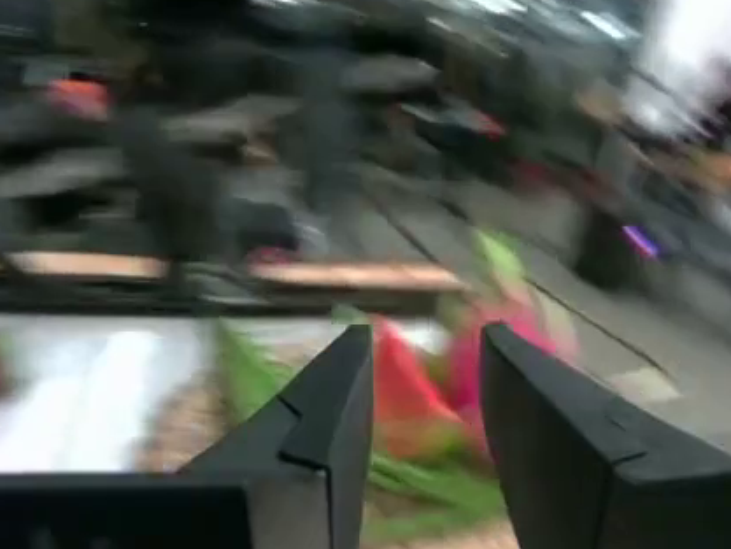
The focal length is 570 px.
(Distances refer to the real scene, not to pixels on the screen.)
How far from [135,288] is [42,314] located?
0.096 m

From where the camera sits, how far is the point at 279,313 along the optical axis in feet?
2.180

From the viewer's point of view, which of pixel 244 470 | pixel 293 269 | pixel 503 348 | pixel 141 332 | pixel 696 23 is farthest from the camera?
pixel 696 23

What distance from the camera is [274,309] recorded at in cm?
66.4

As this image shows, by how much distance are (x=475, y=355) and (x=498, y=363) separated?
0.326 meters

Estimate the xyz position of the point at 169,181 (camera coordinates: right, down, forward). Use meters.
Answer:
(-0.071, -0.034, 0.209)

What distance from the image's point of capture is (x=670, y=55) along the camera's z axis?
382.0cm

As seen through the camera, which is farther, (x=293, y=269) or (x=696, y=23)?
(x=696, y=23)

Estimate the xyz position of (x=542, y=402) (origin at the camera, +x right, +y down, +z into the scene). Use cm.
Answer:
(2.3, 1.7, 7.4)

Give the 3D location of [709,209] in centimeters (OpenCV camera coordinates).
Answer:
(199.7, -37.8, 321.4)

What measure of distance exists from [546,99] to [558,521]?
4.616 m

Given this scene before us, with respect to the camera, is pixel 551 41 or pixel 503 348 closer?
pixel 503 348

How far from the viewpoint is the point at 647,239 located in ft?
10.624

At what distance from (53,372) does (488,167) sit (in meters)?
4.234

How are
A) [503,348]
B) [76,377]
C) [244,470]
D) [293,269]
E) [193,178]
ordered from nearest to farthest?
1. [244,470]
2. [503,348]
3. [193,178]
4. [76,377]
5. [293,269]

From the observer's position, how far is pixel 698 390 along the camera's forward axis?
2.432m

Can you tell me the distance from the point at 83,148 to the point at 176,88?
42mm

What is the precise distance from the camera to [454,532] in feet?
1.252

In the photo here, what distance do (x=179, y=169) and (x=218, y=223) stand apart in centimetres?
2.4

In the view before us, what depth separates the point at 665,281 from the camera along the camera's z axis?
3422mm

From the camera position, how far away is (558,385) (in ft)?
0.255

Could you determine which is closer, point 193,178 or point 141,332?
point 193,178

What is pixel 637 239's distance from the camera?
3240mm
